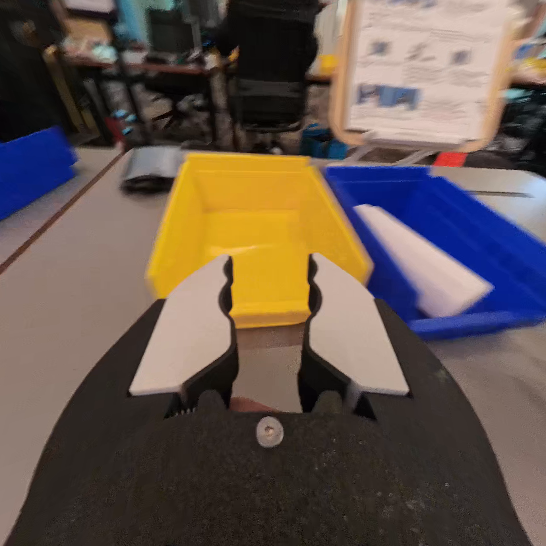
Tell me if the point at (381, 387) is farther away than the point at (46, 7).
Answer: No.
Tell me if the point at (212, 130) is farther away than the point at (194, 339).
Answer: Yes.
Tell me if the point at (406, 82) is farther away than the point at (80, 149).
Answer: No.
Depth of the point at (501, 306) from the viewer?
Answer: ~32.0 centimeters.
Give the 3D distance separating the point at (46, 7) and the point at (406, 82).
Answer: ~117.2 centimeters.
